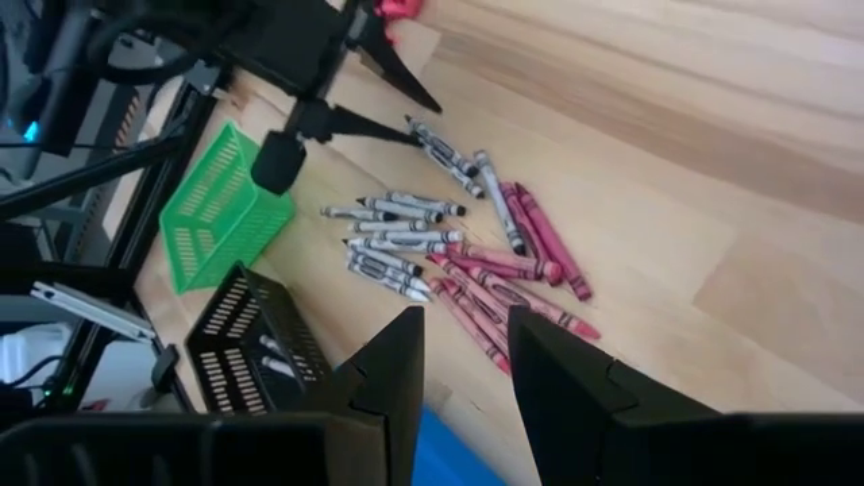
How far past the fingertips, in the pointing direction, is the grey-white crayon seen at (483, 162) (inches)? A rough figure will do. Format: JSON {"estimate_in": 9}
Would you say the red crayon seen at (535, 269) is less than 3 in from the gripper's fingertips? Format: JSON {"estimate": false}
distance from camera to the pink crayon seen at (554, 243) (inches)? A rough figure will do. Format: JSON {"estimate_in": 11}
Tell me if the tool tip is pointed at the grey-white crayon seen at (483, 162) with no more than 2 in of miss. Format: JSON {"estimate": true}
